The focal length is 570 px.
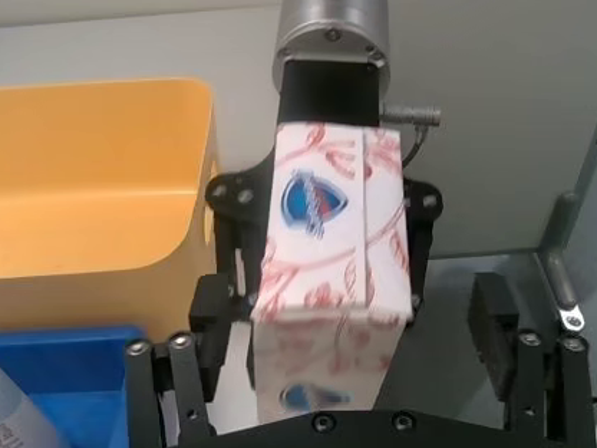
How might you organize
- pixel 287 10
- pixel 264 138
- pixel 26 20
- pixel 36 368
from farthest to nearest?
1. pixel 26 20
2. pixel 264 138
3. pixel 36 368
4. pixel 287 10

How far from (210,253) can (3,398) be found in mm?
166

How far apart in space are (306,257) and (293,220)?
0.013 meters

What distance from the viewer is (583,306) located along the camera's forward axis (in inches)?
48.77

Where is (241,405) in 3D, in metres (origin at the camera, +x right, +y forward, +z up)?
(-0.039, 0.393, -0.126)

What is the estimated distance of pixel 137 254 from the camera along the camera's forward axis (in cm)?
47.7

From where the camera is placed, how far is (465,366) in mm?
1171

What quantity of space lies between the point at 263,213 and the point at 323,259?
0.195 ft

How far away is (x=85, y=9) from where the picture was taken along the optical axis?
2.617ft

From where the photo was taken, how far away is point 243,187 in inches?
8.17

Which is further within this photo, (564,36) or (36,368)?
(564,36)

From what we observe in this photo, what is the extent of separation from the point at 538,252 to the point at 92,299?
3.805ft

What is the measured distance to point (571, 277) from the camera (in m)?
1.302

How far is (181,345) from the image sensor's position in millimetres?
148

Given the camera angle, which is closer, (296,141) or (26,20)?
(296,141)

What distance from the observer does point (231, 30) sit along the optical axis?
0.775 metres

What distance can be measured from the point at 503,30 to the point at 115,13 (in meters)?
0.577

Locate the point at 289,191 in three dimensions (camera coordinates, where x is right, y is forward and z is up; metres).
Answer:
(-0.003, 0.161, 0.009)

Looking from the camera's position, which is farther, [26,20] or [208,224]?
[26,20]

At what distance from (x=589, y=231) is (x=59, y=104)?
134.9 cm

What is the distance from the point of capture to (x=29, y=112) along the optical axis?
0.447 m

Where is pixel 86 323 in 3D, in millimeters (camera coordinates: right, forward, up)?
(-134, 365, -63)

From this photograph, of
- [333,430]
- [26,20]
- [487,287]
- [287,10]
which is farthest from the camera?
[26,20]
